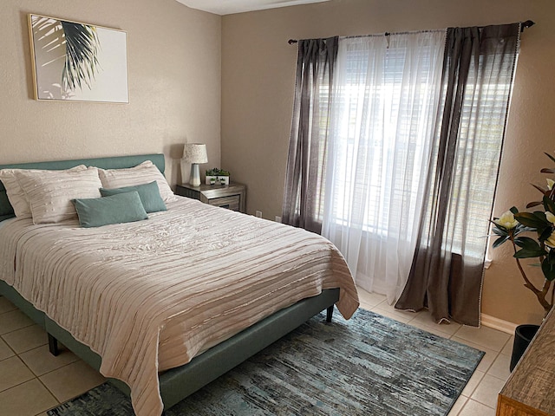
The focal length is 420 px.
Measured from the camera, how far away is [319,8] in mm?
3914

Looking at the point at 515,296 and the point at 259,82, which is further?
the point at 259,82

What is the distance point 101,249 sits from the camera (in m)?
2.70

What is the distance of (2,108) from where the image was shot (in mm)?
3309

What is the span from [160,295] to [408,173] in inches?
90.0

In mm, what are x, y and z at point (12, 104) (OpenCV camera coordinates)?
(-2105, -823, 3361)

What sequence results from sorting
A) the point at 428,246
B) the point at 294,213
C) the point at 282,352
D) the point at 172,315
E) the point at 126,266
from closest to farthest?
the point at 172,315 → the point at 126,266 → the point at 282,352 → the point at 428,246 → the point at 294,213

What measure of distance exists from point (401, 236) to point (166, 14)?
3.14 m

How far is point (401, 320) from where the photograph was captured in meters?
3.43

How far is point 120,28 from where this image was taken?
12.8 feet

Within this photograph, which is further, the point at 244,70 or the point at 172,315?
the point at 244,70

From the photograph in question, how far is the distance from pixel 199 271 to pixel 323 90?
7.51 ft

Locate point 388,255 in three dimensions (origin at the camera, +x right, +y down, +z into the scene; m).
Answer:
(0.99, 0.42, 3.74)

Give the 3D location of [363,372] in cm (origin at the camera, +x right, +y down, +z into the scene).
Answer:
(55, 105, 269)

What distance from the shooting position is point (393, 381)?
2613mm

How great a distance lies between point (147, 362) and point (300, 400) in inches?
36.8

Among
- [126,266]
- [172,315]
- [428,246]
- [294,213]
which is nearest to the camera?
[172,315]

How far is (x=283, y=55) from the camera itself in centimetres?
428

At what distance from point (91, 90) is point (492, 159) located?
3.38 metres

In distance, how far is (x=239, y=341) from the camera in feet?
7.91

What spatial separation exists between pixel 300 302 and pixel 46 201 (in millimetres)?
2028

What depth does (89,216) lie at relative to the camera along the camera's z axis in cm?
317

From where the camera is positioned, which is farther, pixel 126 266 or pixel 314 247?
pixel 314 247
